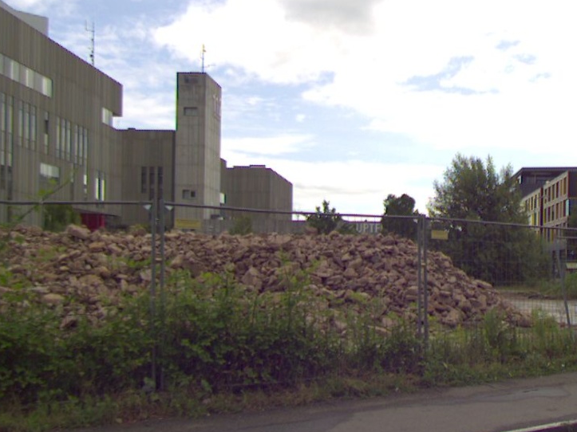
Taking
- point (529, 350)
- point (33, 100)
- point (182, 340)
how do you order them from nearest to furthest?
1. point (182, 340)
2. point (529, 350)
3. point (33, 100)

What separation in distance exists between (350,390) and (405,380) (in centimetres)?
83

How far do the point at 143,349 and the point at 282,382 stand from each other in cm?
155

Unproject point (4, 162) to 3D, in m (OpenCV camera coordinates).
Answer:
(-25.73, -4.63, 76.64)

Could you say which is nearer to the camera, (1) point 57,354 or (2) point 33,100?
(1) point 57,354

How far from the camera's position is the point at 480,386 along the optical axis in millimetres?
9188

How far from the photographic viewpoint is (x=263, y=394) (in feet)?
27.0

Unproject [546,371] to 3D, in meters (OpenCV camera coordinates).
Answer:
(3.49, 2.01, 10.28)

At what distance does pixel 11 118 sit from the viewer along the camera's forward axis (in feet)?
256

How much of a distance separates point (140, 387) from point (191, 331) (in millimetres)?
771

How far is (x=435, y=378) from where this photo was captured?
9260 mm

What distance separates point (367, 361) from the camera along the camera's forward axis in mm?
9306

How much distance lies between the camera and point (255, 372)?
8.46 meters

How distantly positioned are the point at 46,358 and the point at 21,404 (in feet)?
1.54

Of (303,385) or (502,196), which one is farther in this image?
(502,196)

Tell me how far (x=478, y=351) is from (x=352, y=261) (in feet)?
28.0

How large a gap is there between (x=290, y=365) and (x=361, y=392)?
2.77ft

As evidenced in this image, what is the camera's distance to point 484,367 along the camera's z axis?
32.6 ft

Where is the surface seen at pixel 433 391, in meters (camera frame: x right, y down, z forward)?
(1.67, 1.94, 8.85)

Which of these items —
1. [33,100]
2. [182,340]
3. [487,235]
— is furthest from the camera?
[33,100]

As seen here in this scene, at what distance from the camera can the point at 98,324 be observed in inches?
311

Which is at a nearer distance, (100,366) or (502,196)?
(100,366)

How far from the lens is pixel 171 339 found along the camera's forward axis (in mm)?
8201
